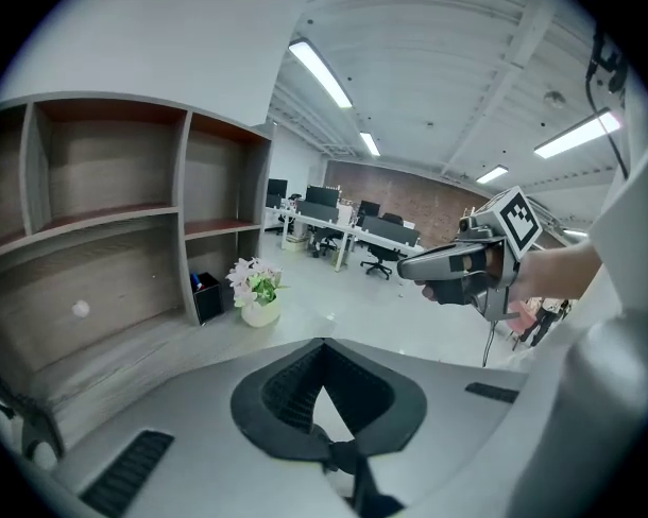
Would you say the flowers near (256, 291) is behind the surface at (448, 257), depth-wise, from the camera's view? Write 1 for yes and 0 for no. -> 1
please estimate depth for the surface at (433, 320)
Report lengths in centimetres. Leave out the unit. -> 192
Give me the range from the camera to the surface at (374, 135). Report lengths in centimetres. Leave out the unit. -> 314
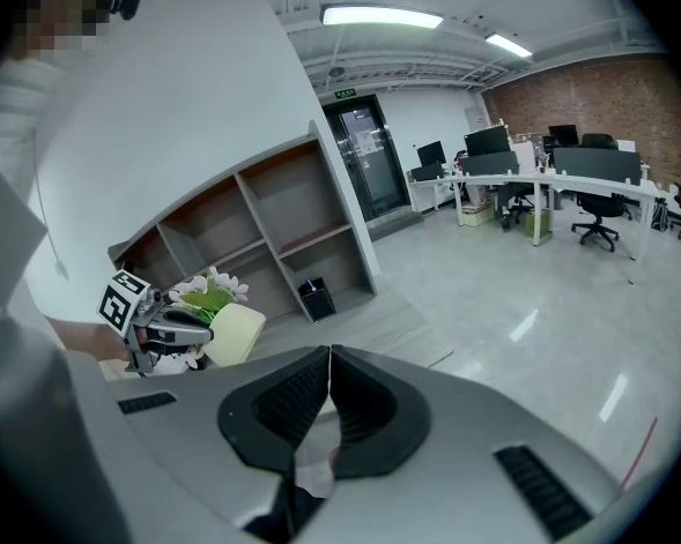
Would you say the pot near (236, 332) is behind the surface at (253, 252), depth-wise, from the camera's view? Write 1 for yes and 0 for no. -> 0
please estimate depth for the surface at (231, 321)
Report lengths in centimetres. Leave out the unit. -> 27
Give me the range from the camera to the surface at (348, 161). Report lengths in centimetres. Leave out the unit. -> 302
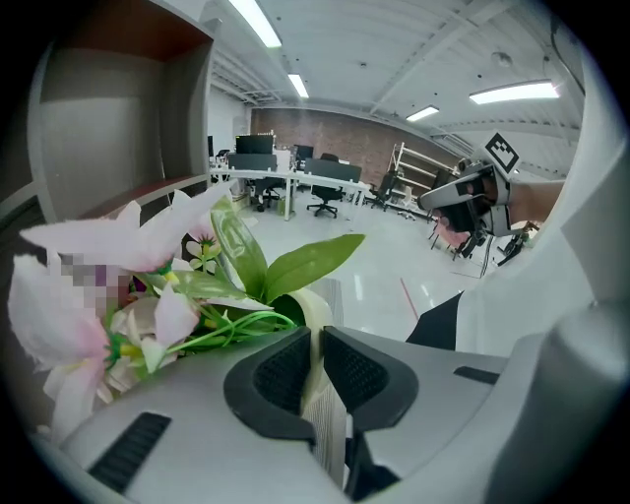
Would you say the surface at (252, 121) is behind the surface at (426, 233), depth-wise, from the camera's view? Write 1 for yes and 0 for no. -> 1
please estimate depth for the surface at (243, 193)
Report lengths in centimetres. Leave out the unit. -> 257
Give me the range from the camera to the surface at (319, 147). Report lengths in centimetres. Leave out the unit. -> 399
